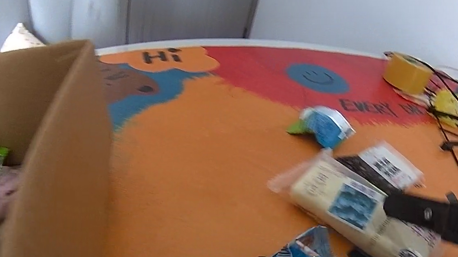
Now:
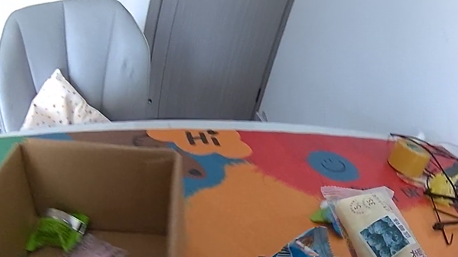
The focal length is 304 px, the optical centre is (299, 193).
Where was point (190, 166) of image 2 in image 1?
[141, 83]
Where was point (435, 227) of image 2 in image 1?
[443, 147]
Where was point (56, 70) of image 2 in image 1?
[18, 25]
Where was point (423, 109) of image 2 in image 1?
[420, 34]
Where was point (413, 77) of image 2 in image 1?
[408, 1]
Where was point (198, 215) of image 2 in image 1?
[142, 133]
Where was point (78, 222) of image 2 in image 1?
out of view
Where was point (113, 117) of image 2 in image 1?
hidden
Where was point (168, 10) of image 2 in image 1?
out of view
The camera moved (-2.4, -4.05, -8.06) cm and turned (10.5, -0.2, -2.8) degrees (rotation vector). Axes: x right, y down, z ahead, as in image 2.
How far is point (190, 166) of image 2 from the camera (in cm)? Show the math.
Match in image 1: (141, 83)
Lens distortion: too large to triangulate
Estimated depth ≈ 39.8 cm
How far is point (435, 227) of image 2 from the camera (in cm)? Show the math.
Match in image 1: (443, 147)
Lens distortion: too large to triangulate
Estimated depth ≈ 46.4 cm
